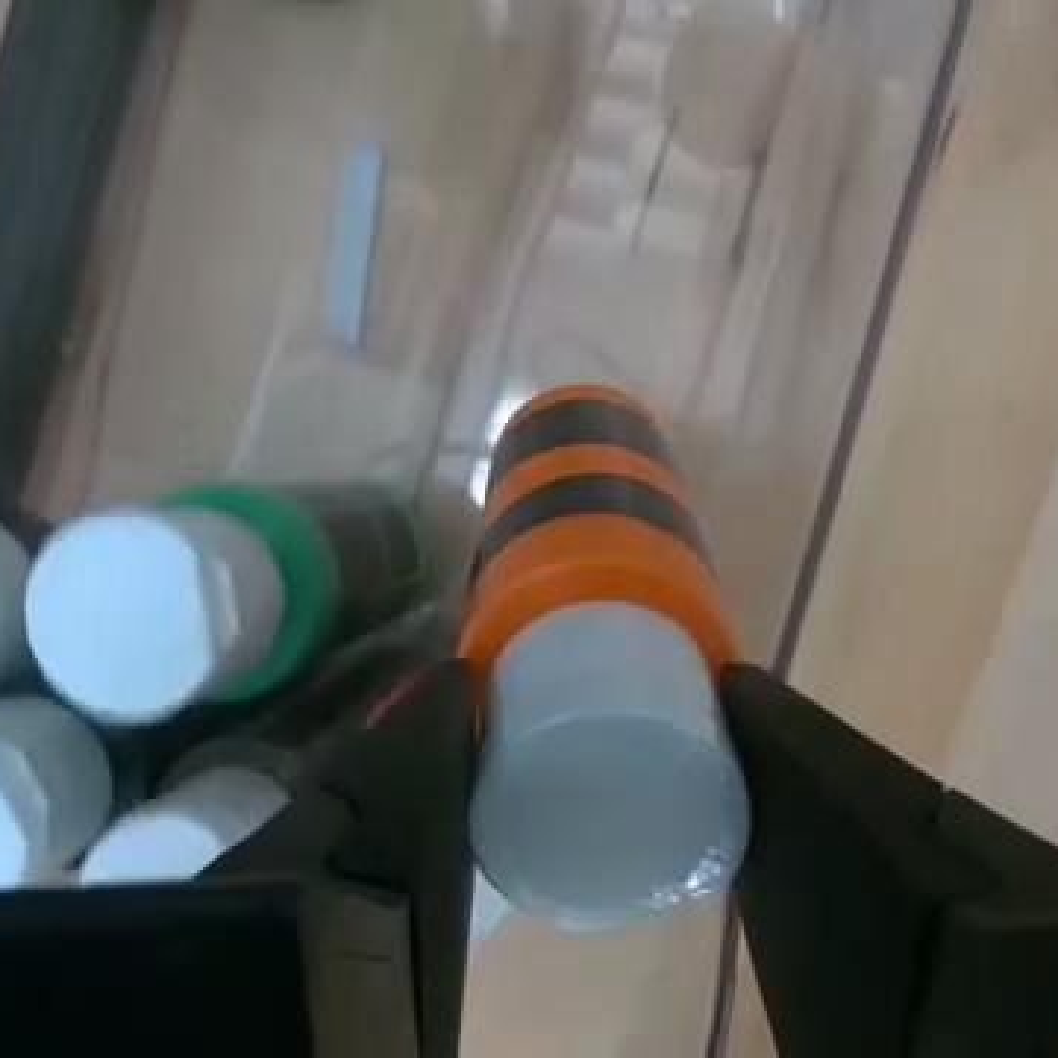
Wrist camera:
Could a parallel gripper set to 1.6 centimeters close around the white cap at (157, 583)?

Nope.

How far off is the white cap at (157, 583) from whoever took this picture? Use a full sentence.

The depth of the white cap at (157, 583) is 11.7 centimeters.

